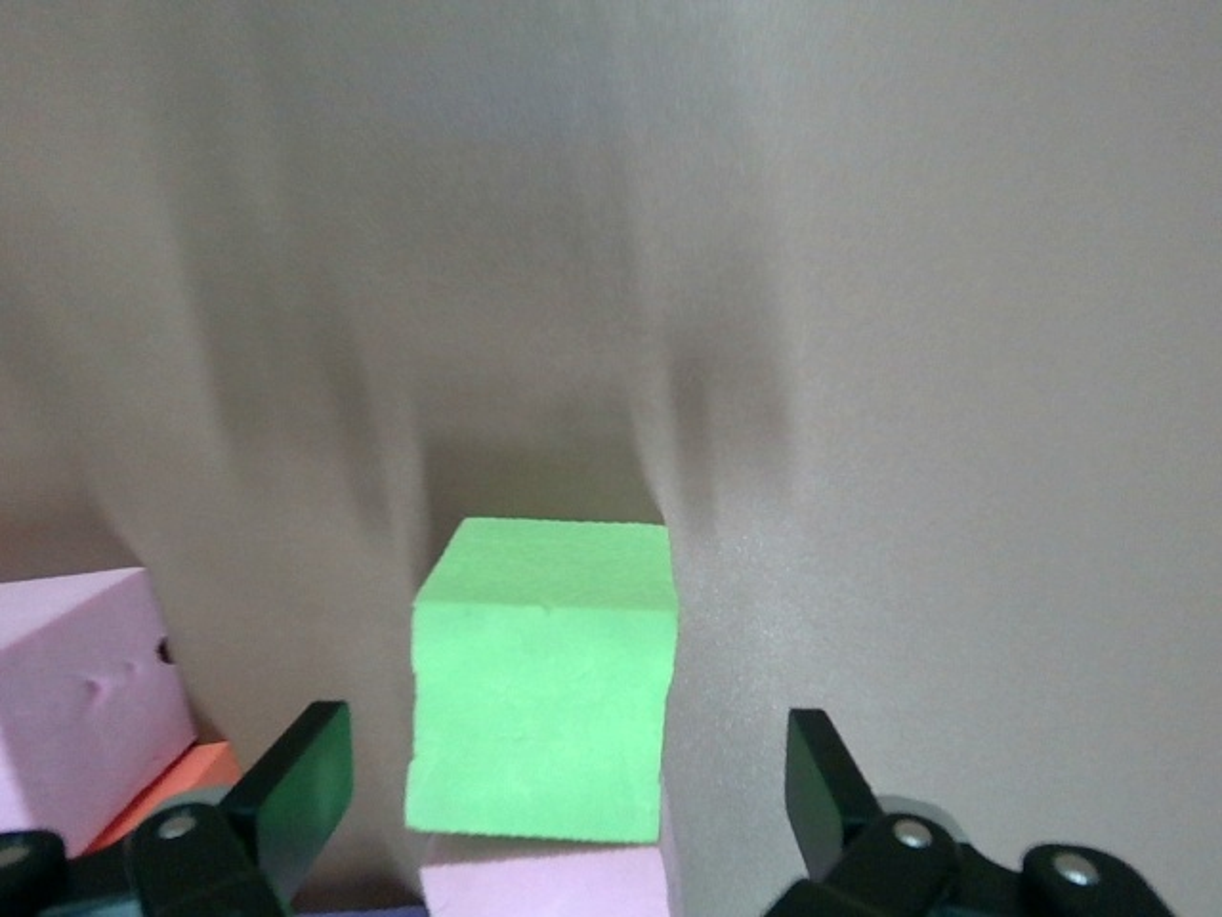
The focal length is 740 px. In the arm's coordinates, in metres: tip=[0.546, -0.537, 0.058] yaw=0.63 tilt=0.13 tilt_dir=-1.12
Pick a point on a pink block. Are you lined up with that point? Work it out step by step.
Pink block: pixel (545, 883)
Where the gripper would land: (570, 746)
Gap right in the image ≈ -0.007 m
Gap up in the image ≈ -0.036 m
Image right, in the arm's axes = (cos(yaw), sin(yaw)) = (cos(0.63), sin(0.63)) = (0.808, 0.589)
Image up, in the arm's axes = (-sin(yaw), cos(yaw)) = (-0.589, 0.808)
Move = gap right · image right + gap up · image up = -0.007 · (0.808, 0.589) + (-0.036) · (-0.589, 0.808) = (0.016, -0.033) m
Target = tip + move = (0.546, -0.537) + (0.016, -0.033) = (0.562, -0.570) m
Distance to move = √(0.016² + (-0.033)²) = 0.037 m
Lined up (within 0.02 m)? 0.037 ≥ 0.02, so no
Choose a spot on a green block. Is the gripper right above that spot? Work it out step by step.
Green block: pixel (545, 677)
Where the gripper would land: (570, 746)
Gap right in the image ≈ -0.004 m
Gap up in the image ≈ 0.020 m
Image right, in the arm's axes = (cos(yaw), sin(yaw)) = (cos(0.63), sin(0.63)) = (0.808, 0.589)
Image up, in the arm's axes = (-sin(yaw), cos(yaw)) = (-0.589, 0.808)
Move = gap right · image right + gap up · image up = -0.004 · (0.808, 0.589) + 0.020 · (-0.589, 0.808) = (-0.015, 0.014) m
Target = tip + move = (0.546, -0.537) + (-0.015, 0.014) = (0.531, -0.523) m
Distance to move = √((-0.015)² + 0.014²) = 0.021 m
Lined up (within 0.02 m)? 0.021 ≥ 0.02, so no
